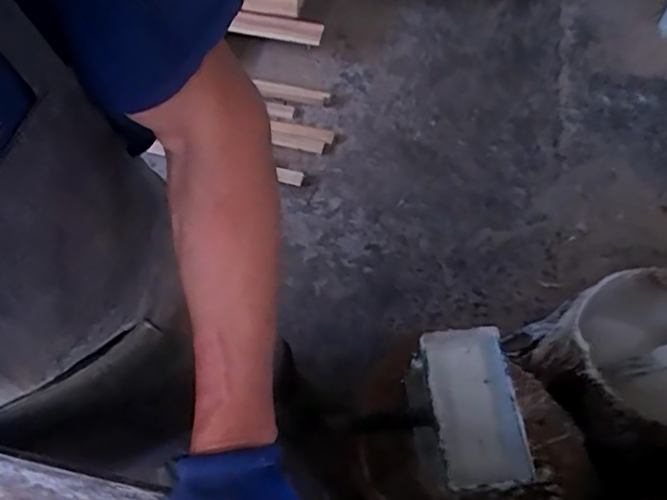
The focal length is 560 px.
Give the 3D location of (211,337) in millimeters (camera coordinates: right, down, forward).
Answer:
(-80, 57, 369)

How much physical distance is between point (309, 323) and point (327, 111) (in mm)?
670

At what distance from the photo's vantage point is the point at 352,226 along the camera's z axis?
147.1cm

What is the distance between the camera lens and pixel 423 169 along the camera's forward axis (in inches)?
59.31

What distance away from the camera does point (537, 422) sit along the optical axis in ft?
2.708

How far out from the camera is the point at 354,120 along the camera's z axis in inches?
67.43

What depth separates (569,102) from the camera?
165.8 centimetres

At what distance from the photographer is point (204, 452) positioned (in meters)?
0.384

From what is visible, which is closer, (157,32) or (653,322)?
(157,32)

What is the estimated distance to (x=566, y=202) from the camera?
1455 millimetres

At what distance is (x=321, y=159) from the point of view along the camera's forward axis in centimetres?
153.2

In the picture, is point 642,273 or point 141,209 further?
point 642,273

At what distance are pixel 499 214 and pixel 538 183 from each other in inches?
5.51

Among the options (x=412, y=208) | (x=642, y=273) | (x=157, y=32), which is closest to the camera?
(x=157, y=32)

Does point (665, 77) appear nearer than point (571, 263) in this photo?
No

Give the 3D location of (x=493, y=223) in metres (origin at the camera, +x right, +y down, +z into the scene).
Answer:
(0.417, -0.070, 1.453)

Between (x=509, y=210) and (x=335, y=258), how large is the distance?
0.479 metres

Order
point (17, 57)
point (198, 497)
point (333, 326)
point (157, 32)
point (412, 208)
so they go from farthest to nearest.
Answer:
point (412, 208), point (333, 326), point (198, 497), point (157, 32), point (17, 57)

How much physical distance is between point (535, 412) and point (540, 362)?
0.252 metres

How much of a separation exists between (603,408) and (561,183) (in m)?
0.792

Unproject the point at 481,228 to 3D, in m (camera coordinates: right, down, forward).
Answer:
(0.380, -0.055, 1.427)

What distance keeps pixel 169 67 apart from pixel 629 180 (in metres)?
1.478

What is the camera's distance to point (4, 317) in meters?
0.314
